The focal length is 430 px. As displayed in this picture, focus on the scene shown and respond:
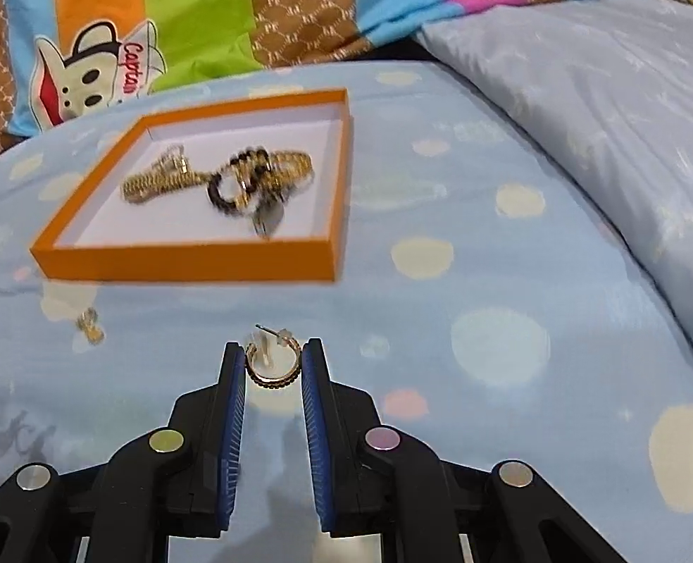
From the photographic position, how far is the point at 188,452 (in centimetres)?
7.2

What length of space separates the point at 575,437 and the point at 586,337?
0.180 feet

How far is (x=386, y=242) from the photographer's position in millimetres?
258

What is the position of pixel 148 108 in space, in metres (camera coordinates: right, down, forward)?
(-0.232, -0.207, 0.454)

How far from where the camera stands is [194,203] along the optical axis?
0.309m

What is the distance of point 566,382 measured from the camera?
0.596 ft

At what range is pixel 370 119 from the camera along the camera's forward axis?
0.373 meters

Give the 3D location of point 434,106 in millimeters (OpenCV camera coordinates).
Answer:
(88, -162, 384)

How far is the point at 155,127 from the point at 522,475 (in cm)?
43.1

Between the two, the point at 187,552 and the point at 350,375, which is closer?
the point at 187,552

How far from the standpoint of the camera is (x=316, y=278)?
0.237 m

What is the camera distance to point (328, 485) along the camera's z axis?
7.3 centimetres

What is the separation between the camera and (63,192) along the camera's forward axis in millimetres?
351

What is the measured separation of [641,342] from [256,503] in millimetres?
200

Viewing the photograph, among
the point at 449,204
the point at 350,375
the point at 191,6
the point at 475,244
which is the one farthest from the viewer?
the point at 191,6

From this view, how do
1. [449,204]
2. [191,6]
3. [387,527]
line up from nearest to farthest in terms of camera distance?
[387,527]
[449,204]
[191,6]

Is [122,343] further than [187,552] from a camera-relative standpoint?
Yes

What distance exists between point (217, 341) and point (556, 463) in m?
0.173

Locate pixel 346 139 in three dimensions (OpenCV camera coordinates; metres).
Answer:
(0.002, -0.104, 0.310)

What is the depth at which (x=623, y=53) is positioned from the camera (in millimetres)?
376

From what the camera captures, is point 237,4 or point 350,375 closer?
point 350,375

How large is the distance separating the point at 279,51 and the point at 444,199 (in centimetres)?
35.4

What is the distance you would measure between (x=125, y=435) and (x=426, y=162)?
0.876 feet
